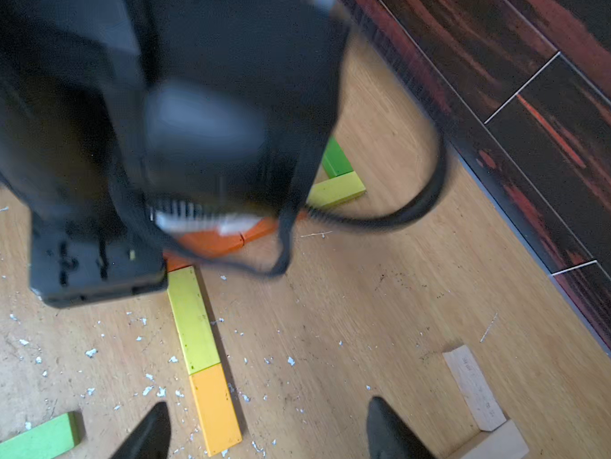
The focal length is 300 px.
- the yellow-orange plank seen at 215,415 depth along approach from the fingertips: 104 mm.
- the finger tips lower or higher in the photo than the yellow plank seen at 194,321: Lower.
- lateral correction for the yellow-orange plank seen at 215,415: Left.
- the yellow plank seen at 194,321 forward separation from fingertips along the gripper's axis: 157 mm.
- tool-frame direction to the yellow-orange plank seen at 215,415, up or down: Down.
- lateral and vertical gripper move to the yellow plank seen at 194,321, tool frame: Left 63 mm; down 97 mm.
